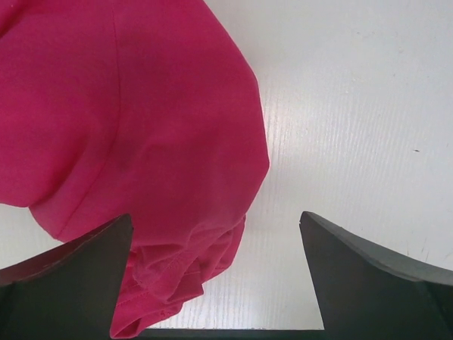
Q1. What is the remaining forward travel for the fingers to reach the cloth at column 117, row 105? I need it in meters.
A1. Estimated 0.061 m.

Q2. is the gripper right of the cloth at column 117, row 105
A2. yes

